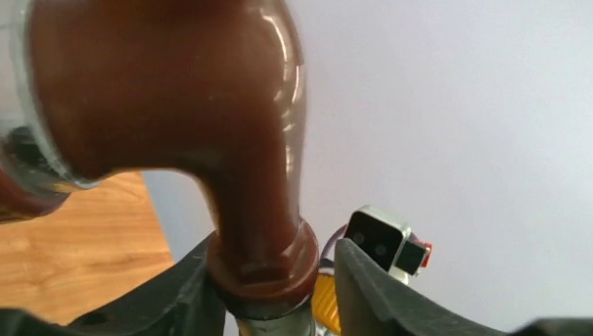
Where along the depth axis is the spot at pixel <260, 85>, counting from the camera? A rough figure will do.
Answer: 8 centimetres
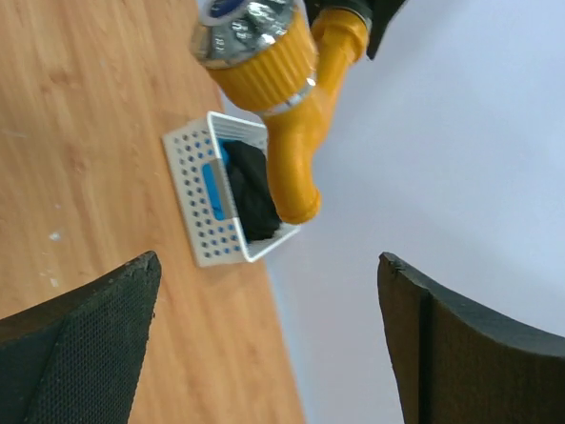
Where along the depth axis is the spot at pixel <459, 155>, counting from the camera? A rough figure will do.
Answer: 72 centimetres
